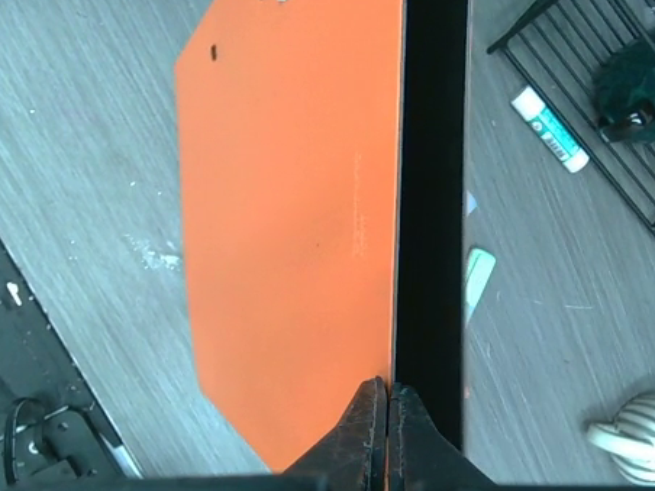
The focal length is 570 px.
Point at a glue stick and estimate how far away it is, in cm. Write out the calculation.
Pixel: (531, 105)
Endpoints: (520, 94), (582, 167)
Size in the image = √((582 - 520)² + (167 - 94)²) = 96 px
Actual size ≈ 8.0 cm
Distance = focal length · actual size / size in the image = 570 · 8.0 / 96 = 47.5 cm
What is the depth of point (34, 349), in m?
0.40
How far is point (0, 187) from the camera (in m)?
0.38
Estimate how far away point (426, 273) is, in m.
0.17
